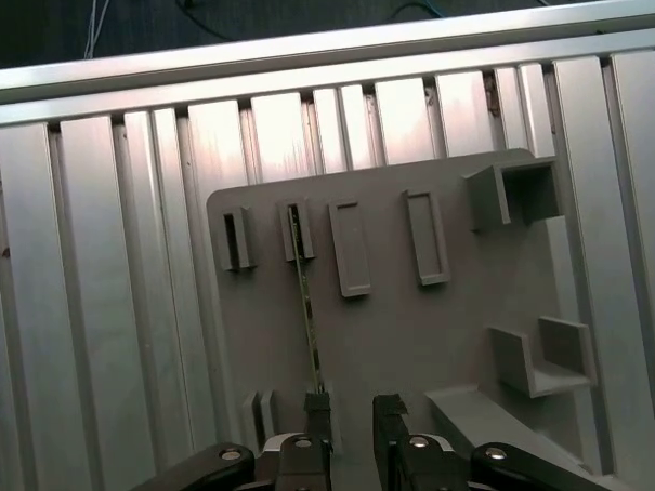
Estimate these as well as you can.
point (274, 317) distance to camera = 10.2 inches
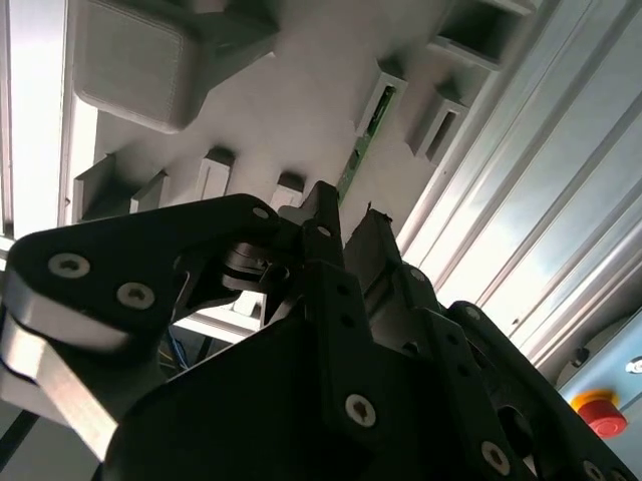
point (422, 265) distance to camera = 11.6 inches
